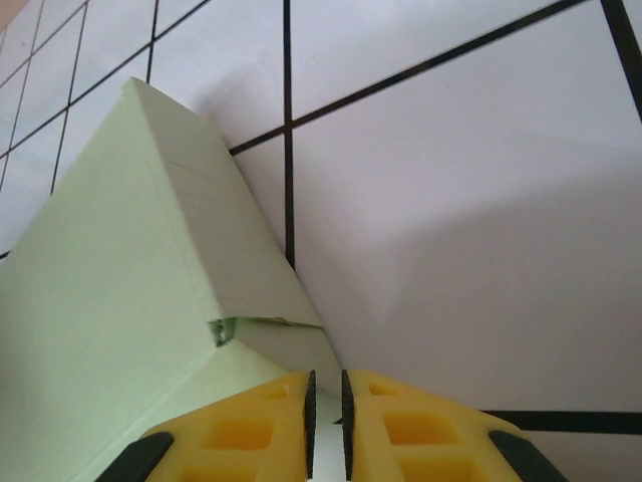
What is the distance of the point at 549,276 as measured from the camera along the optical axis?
8.9 cm

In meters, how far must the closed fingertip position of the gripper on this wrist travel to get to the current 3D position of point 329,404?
0.011

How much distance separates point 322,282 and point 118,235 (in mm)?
63

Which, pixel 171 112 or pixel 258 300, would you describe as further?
pixel 171 112

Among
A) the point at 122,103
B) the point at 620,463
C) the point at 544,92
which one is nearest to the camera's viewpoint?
the point at 620,463

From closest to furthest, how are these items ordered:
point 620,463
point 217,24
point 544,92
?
point 620,463, point 544,92, point 217,24

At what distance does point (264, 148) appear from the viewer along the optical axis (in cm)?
15.4

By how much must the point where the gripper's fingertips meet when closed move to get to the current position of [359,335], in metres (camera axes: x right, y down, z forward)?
(0.009, -0.009, 0.019)

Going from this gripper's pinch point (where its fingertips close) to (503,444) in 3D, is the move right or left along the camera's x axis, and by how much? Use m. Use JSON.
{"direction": "right", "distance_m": 0.025}

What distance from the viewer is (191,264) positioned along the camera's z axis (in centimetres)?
9.6

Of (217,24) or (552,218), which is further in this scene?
(217,24)

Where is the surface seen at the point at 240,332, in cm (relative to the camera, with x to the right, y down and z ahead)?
(-1.8, 2.0, 8.9)

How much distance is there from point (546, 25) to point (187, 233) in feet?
0.355

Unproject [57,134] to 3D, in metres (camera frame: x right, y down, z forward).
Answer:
(-0.189, -0.080, 0.282)

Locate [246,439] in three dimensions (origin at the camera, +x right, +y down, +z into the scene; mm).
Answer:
(-13, 35, 71)

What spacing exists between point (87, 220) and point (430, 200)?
4.34 inches

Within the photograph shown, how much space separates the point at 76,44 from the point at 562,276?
362 millimetres

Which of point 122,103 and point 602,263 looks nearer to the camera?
point 602,263

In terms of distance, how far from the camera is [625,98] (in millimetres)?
89

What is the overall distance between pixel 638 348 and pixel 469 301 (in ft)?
0.110

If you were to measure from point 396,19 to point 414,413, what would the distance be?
123mm

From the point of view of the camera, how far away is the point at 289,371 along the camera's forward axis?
94mm

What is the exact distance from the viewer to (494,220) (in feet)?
0.325

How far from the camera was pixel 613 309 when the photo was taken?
81 mm

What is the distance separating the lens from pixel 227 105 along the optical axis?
17.4 centimetres

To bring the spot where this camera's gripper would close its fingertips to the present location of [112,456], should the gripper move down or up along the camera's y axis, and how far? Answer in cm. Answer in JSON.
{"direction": "down", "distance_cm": 2.0}

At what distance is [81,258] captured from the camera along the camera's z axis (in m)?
0.128
